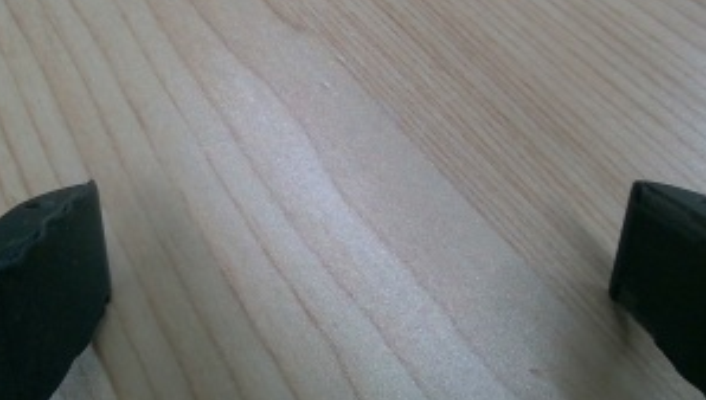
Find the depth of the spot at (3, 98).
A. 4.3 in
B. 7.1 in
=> A. 4.3 in
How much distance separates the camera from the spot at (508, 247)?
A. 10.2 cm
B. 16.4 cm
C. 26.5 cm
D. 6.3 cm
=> A. 10.2 cm
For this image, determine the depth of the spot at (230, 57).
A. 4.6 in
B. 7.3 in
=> A. 4.6 in
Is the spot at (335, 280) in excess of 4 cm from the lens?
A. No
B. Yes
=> B. Yes
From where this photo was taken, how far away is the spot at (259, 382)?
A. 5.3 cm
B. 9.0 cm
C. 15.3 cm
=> B. 9.0 cm
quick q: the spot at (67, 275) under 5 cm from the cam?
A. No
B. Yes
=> A. No
